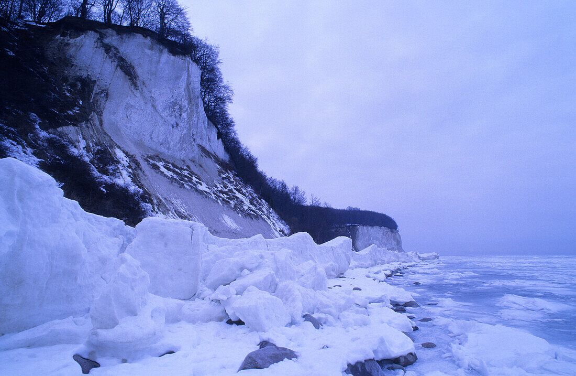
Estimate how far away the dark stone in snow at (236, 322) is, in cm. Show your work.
Endpoints: (225, 322), (244, 322)
True size ≈ 29.3 cm
Apparent size = 244 - 225 = 19 px
Focal length ≈ 300 px
Depth = focal length × true size / apparent size = 300 × 29.3 / 19 = 462.6 cm
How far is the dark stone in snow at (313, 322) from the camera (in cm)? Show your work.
Endpoints: (303, 315), (320, 326)
True size ≈ 34.3 cm
Apparent size = √((320 - 303)² + (326 - 315)²) = 20 px
Depth = focal length × true size / apparent size = 300 × 34.3 / 20 = 514.5 cm
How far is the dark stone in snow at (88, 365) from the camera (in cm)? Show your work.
Endpoints: (75, 354), (87, 373)
True size ≈ 22.4 cm
Apparent size = √((87 - 75)² + (373 - 354)²) = 22 px
Depth = focal length × true size / apparent size = 300 × 22.4 / 22 = 305.5 cm
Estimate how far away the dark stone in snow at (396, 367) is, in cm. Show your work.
Endpoints: (386, 366), (404, 367)
True size ≈ 22.7 cm
Apparent size = √((404 - 386)² + (367 - 366)²) = 18 px
Depth = focal length × true size / apparent size = 300 × 22.7 / 18 = 378.3 cm
